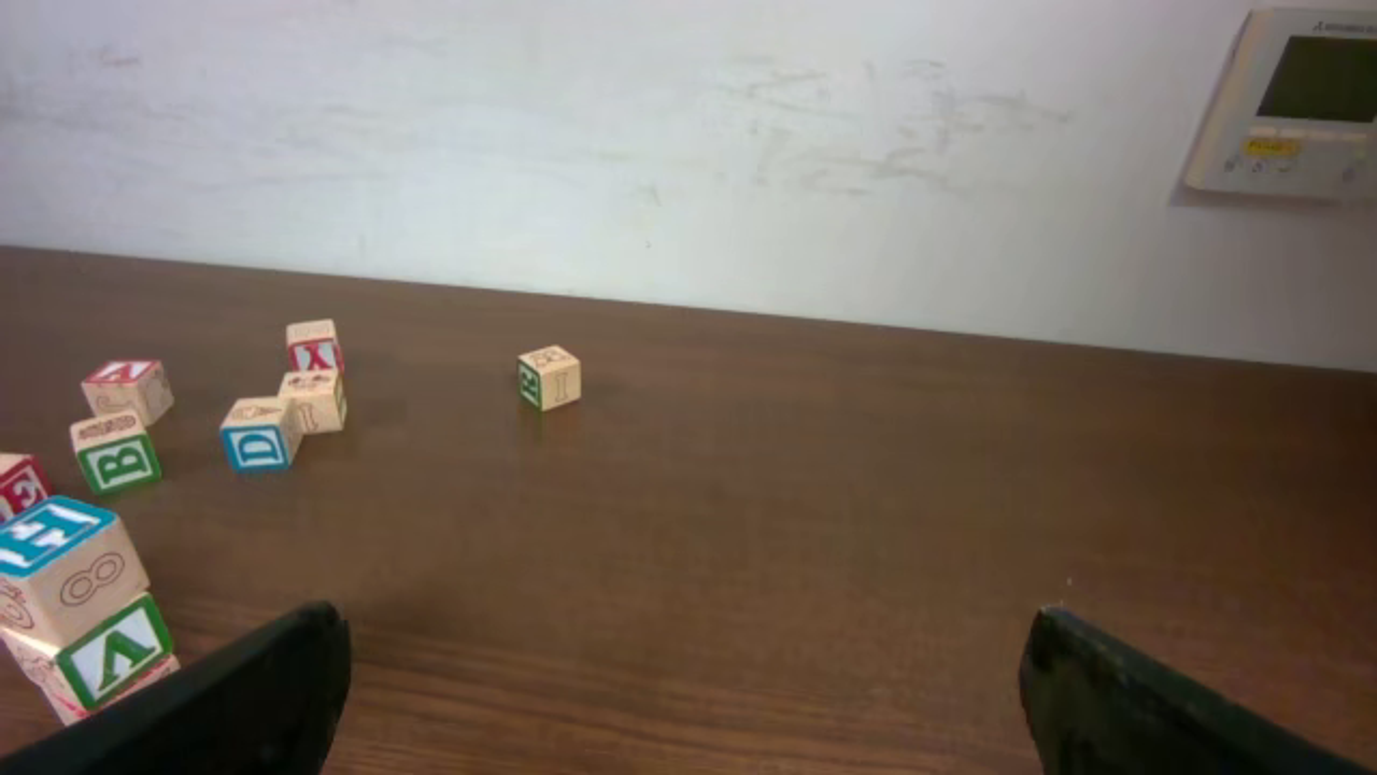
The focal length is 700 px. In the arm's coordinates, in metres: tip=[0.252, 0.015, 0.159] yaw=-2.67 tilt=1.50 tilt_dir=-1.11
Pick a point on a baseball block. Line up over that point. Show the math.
Baseball block: pixel (74, 573)
Where the gripper would land: below the image
Error right in the image: about -0.183 m
Error up in the image: about 0.092 m
Image right, in the arm's axes = (cos(yaw), sin(yaw)) = (cos(-2.67), sin(-2.67)) = (-0.891, -0.454)
Image up, in the arm's axes = (-sin(yaw), cos(yaw)) = (0.454, -0.891)
Move = error right * image right + error up * image up = -0.183 * (-0.891, -0.454) + 0.092 * (0.454, -0.891) = (0.205, 0.001) m
Goal = tip + move = (0.252, 0.015) + (0.205, 0.001) = (0.457, 0.016) m
Distance to move = sqrt(0.205^2 + 0.001^2) = 0.205 m
Already lined up (within 0.02 m)? 0.205 >= 0.02, so no
